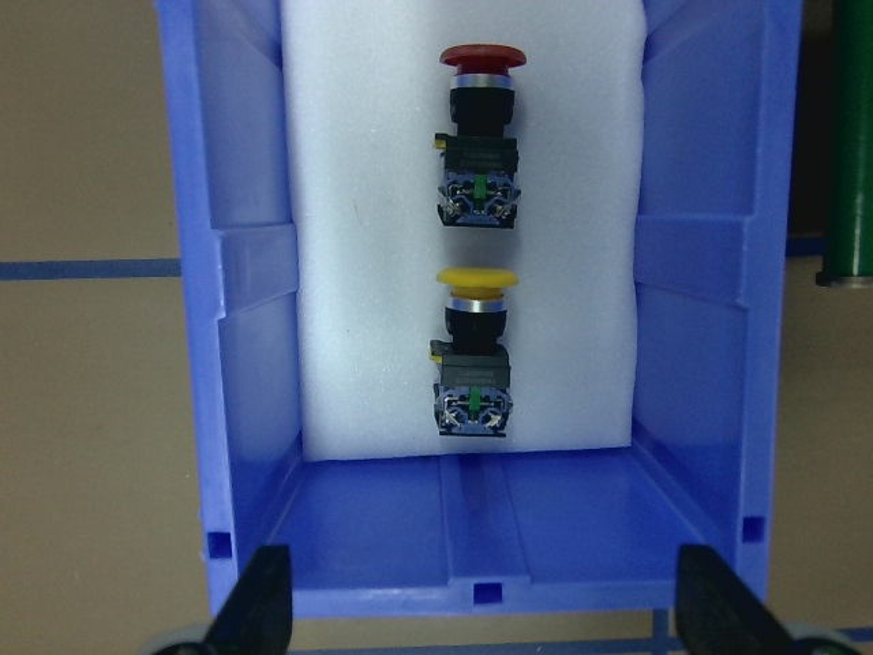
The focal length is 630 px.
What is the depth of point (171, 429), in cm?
35.5
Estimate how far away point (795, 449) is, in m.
0.37
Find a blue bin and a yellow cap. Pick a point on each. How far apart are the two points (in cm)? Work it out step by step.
Blue bin: pixel (543, 531), depth ≈ 26.5 cm
Yellow cap: pixel (471, 283), depth ≈ 28.6 cm
Offset across the image ≈ 11.0 cm
Depth offset = 28.6 - 26.5 = 2.1 cm
Total distance = √(offset across the image² + depth offset²) = √(11.0² + 2.1²) = 11.2 cm
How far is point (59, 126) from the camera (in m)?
0.33
